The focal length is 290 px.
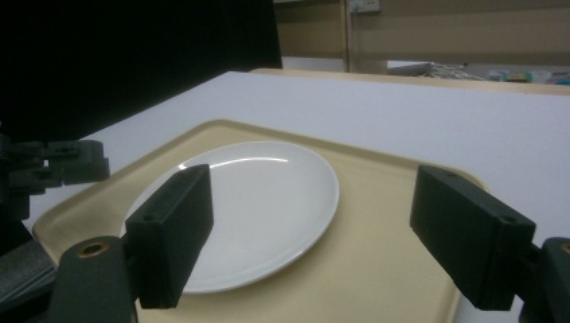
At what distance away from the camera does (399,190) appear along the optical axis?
0.897 feet

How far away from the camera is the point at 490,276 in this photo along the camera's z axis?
70 mm

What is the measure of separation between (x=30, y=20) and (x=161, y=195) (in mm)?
602

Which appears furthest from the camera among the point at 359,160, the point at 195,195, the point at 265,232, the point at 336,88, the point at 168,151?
the point at 336,88

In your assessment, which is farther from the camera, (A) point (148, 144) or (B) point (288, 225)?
(A) point (148, 144)

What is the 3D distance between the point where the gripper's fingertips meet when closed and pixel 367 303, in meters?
0.126

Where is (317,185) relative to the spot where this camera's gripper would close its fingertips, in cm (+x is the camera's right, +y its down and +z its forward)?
(2.5, 1.8, 18.5)

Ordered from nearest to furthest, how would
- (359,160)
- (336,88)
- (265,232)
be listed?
1. (265,232)
2. (359,160)
3. (336,88)

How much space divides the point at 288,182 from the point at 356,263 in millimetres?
118

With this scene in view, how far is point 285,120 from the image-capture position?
437mm

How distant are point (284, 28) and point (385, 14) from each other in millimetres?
637

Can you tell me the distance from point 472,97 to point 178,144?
0.420m

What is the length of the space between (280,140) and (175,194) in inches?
12.41

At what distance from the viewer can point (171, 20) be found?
638mm

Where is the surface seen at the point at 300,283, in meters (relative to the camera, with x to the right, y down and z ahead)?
(0.012, 0.088, 0.211)

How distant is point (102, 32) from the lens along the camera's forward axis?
0.549 m

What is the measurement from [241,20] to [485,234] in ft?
2.700

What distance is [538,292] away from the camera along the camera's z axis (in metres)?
0.062

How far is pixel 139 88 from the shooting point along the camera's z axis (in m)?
0.621

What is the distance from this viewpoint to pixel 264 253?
0.779 ft

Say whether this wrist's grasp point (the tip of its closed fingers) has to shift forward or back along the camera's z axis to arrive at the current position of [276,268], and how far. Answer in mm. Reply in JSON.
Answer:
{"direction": "forward", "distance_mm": 100}

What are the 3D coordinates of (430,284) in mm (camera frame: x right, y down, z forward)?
(98, 83, 194)

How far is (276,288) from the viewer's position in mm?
210

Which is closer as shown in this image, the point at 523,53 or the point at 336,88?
the point at 336,88

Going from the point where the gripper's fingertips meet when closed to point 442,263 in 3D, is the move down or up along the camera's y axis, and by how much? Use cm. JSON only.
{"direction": "down", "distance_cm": 2.4}

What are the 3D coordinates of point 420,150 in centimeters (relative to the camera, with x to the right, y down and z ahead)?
(15.1, -1.3, 32.4)

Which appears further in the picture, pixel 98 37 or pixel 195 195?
pixel 98 37
